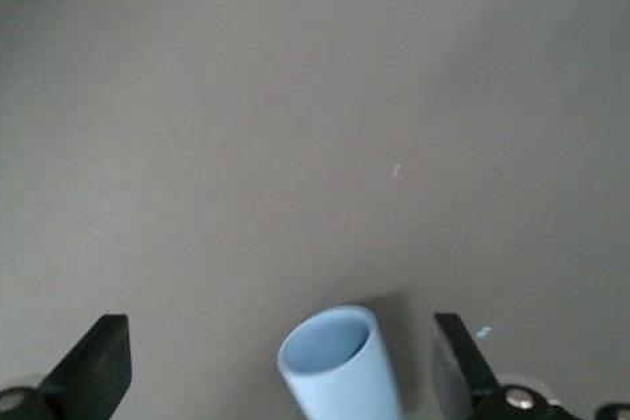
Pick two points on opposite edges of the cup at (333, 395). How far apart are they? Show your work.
Real span ≈ 7.3 cm
Opposite edges: (300, 407), (393, 374)
Apparent span = √((393 − 300)² + (407 − 374)²) = 99 px
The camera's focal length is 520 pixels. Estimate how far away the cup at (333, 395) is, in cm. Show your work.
Depth = focal length × real span / apparent span = 520 × 7.3 / 99 = 38.3 cm
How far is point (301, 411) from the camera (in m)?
0.45
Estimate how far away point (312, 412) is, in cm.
37.3
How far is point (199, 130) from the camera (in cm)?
41.1
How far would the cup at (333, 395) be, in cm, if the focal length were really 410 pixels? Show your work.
Depth = focal length × real span / apparent span = 410 × 7.3 / 99 = 30.2 cm
